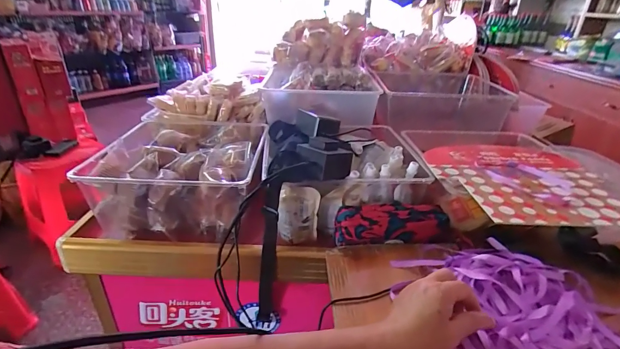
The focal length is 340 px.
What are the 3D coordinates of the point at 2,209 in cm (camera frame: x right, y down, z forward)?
(-155.2, 17.5, 170.3)

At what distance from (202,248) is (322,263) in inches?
8.34

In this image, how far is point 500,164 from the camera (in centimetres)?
61.0

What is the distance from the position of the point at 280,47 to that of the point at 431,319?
980mm

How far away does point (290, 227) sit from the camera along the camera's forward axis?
60.9 centimetres

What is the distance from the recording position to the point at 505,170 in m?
0.593

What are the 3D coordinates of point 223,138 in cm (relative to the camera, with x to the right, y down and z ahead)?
(-20.3, -8.5, 78.7)

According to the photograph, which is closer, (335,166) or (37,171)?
(335,166)

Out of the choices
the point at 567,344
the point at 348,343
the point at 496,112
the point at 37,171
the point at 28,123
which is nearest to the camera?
the point at 348,343

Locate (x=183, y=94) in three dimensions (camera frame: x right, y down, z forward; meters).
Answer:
(-0.334, -0.212, 0.893)

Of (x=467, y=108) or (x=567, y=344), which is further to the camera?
(x=467, y=108)

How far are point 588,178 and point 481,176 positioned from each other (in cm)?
19.3

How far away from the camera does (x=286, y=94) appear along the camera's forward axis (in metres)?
0.804

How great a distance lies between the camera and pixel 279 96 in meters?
0.814

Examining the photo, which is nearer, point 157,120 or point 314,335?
point 314,335

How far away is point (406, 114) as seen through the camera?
1091mm

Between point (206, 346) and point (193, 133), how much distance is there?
58.5 cm

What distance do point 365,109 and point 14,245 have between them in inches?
76.91

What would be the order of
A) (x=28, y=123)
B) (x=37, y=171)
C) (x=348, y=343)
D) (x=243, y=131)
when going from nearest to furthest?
(x=348, y=343)
(x=243, y=131)
(x=37, y=171)
(x=28, y=123)

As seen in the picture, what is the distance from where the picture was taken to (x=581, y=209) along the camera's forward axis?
1.610ft

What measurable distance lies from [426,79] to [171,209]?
2.862 ft

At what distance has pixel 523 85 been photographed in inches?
95.97

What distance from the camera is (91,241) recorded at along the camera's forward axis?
59.5 cm
